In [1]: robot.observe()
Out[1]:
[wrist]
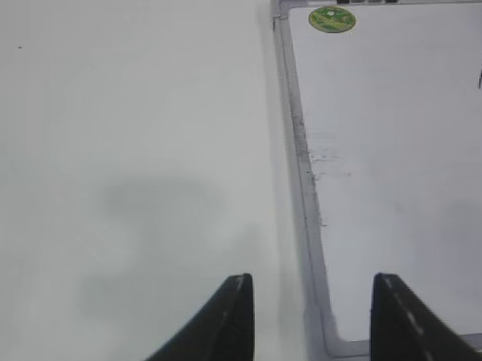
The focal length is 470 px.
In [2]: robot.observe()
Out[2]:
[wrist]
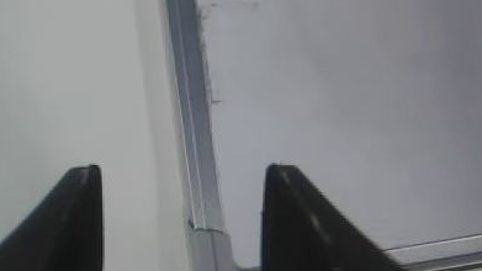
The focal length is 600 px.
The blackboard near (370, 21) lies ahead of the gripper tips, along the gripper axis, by 0.222 m.
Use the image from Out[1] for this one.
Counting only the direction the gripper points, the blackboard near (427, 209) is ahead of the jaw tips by 0.246 m.
